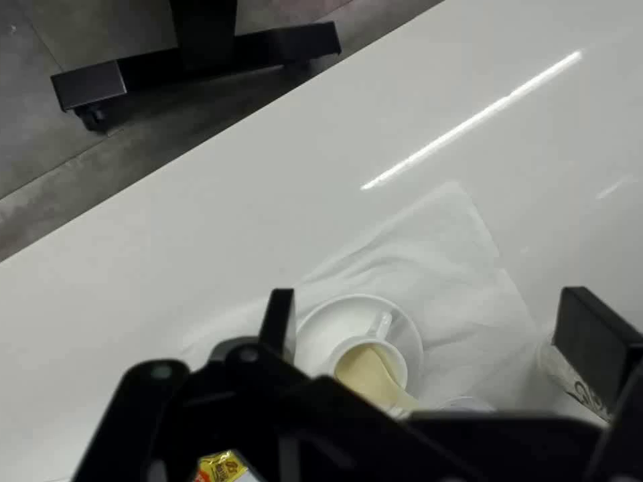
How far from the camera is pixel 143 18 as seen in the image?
46.70 inches

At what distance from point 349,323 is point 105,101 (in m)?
1.04

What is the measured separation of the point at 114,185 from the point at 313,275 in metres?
0.93

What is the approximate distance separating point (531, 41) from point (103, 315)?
0.44m

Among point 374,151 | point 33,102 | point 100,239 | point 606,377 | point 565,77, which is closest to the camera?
point 606,377

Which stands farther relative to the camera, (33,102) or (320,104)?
(33,102)

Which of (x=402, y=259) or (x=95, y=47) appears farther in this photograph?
(x=95, y=47)

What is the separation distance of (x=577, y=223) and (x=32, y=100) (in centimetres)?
117.1

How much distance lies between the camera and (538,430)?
9.1cm

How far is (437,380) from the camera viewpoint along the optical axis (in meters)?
0.44

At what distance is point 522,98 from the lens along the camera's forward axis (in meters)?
0.44

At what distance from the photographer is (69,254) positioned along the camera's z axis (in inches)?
15.04

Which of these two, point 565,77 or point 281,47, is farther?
point 281,47

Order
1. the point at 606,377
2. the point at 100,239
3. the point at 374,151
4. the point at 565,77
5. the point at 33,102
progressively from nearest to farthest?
the point at 606,377 → the point at 100,239 → the point at 374,151 → the point at 565,77 → the point at 33,102

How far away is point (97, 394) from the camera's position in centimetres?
38.9

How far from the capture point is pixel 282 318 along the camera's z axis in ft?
0.44

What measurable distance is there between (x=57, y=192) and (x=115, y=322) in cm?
91.5

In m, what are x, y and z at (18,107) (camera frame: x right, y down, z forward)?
(-0.687, -0.303, 1.139)

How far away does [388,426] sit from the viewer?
0.277 feet

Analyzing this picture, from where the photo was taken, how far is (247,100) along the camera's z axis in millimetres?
1240

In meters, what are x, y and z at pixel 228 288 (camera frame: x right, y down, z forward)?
(-0.076, 0.039, 0.403)

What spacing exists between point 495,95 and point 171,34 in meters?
0.99

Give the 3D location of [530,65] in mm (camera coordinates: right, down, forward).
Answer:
(190, -160, 443)
